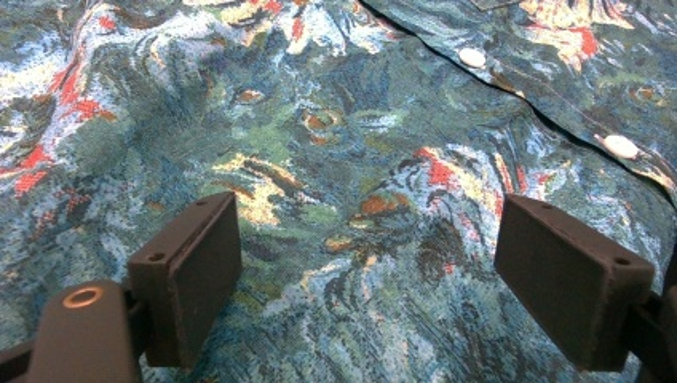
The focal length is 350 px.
[request] What depth would a depth sensor at the camera report for the spot at pixel 451,141? I need it in m. Tell me briefly.
[reply] About 0.143 metres from the camera.
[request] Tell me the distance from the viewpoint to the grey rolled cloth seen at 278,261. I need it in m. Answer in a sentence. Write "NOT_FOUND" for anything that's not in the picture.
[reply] NOT_FOUND
[request] How far away does the fabric seen at 360,120 sit from the point where this was shot? I need it in m. Tell me briefly. Write "NOT_FOUND" for anything that's not in the picture.
[reply] Close to 0.142 metres.
[request] What's the distance to the spot at pixel 125,90 from the camera position? I need it in m. Tell me briefly.
[reply] Looks like 0.107 metres.
